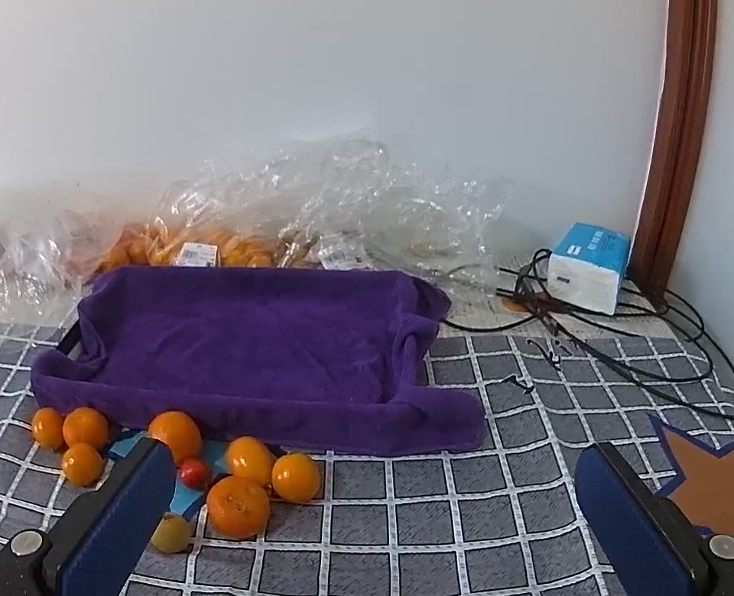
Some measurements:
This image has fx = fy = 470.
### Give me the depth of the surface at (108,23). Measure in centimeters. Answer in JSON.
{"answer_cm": 49.3}

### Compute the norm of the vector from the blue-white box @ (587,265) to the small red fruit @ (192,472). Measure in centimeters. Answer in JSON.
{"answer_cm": 44.9}

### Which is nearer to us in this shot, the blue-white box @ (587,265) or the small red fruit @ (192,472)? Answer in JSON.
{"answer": "small red fruit"}

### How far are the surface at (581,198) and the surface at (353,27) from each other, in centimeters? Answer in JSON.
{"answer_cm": 39.4}

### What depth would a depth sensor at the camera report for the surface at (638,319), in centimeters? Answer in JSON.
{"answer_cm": 50.0}

